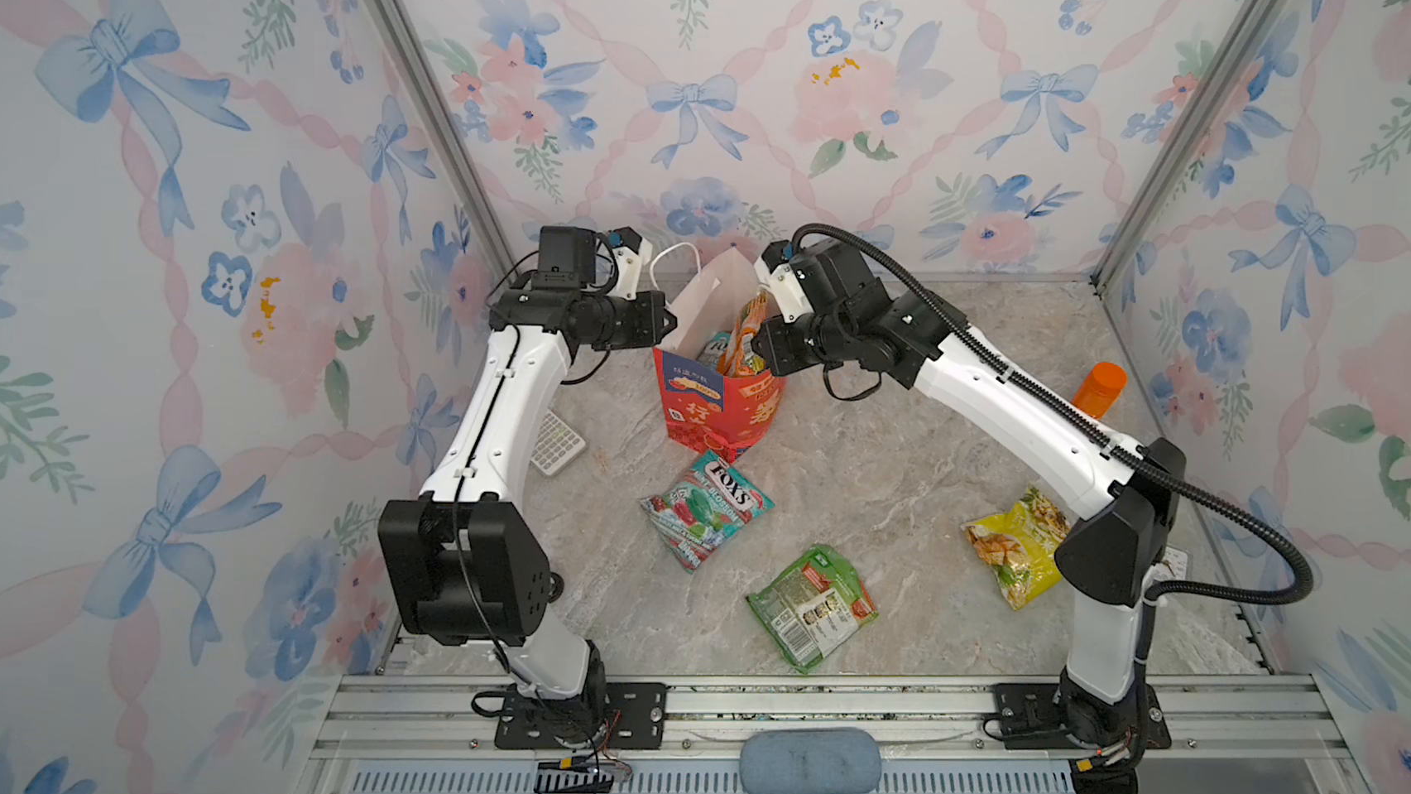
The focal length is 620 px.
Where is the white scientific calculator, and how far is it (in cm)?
(557, 442), 98.2 cm
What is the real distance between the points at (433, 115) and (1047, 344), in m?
1.103
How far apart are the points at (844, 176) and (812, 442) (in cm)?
46.9
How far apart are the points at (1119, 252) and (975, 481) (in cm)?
57.4
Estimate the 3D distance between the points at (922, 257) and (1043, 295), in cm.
24.7
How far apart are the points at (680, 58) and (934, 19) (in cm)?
37.8
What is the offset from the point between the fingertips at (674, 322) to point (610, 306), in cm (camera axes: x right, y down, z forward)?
-5.2, -1.4, -13.2
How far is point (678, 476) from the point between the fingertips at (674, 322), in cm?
26.4
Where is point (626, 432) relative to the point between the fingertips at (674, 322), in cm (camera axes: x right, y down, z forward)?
-10.6, 17.5, 17.1
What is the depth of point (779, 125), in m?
1.026
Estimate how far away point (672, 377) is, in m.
0.828
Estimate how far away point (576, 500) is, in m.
0.939
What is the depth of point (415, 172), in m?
0.950
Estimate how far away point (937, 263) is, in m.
1.247
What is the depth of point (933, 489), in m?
0.952
